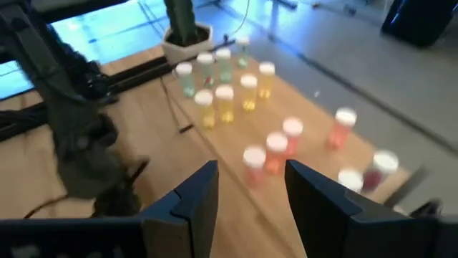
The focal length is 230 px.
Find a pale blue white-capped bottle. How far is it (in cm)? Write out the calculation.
Position in the image: (183, 69)
Edges: (183, 62), (187, 97)
Span in the image = √((187 - 183)² + (97 - 62)²) = 35 px
Actual span ≈ 6.3 cm
Distance from the camera = focal length × actual span / span in the image = 230 × 6.3 / 35 = 41.4 cm
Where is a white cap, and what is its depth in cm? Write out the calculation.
Position in the image: (255, 153)
Edges: (243, 157), (265, 157)
Span in the image = 265 - 243 = 22 px
Actual span ≈ 2.6 cm
Distance from the camera = focal length × actual span / span in the image = 230 × 2.6 / 22 = 27.2 cm
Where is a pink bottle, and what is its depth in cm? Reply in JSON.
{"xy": [293, 126], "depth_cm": 30.1}
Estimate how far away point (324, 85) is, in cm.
192.9
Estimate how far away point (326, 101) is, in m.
1.810
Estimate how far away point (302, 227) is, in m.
0.087
